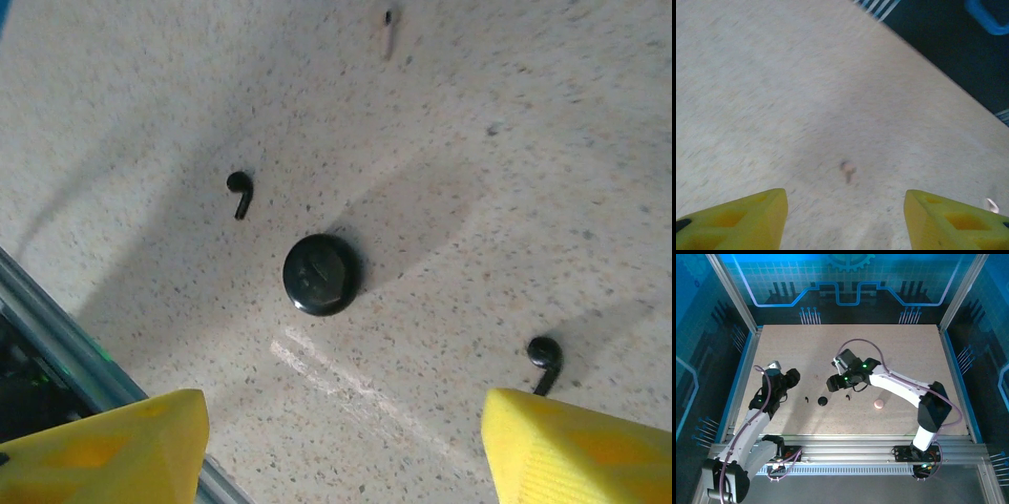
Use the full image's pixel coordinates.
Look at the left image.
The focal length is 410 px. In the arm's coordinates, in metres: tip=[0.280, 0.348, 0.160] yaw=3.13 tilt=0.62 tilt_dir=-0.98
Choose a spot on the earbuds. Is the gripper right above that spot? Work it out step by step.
Earbuds: pixel (237, 185)
Going straight down, the gripper lands at: (443, 327)
Offset right in the picture ≈ -0.131 m
Offset up in the picture ≈ 0.090 m
Picture right, in the arm's axes = (cos(yaw), sin(yaw)) = (cos(3.13), sin(3.13)) = (-1.000, 0.012)
Picture up, in the arm's axes = (-sin(yaw), cos(yaw)) = (-0.012, -1.000)
Move = offset right × picture right + offset up × picture up = -0.131 × (-1.000, 0.012) + 0.090 × (-0.012, -1.000) = (0.130, -0.092) m
Target = tip + move = (0.280, 0.348) + (0.130, -0.092) = (0.410, 0.256) m
Distance to move = √(0.130² + (-0.092)²) = 0.159 m
Lined up (within 0.02 m)? 0.159 ≥ 0.02, so no
